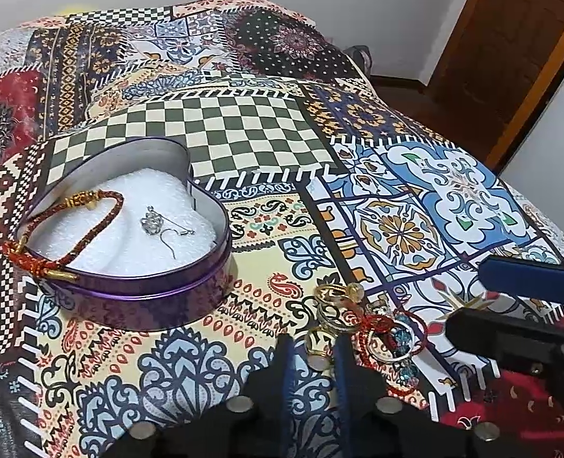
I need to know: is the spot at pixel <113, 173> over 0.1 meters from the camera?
yep
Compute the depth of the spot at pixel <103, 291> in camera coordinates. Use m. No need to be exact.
0.10 meters
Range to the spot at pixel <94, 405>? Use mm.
94 millimeters
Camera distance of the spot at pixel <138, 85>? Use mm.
350 millimeters
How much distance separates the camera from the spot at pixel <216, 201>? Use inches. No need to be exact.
5 inches
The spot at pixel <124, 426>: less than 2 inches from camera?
nope
